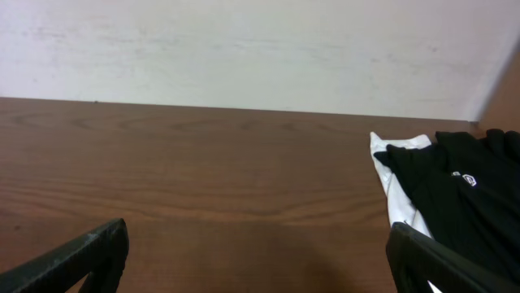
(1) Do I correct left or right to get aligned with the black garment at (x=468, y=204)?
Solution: Right
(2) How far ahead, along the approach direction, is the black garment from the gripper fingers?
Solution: 195 mm
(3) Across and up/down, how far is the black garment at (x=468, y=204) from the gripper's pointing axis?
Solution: Right by 261 mm, down by 130 mm
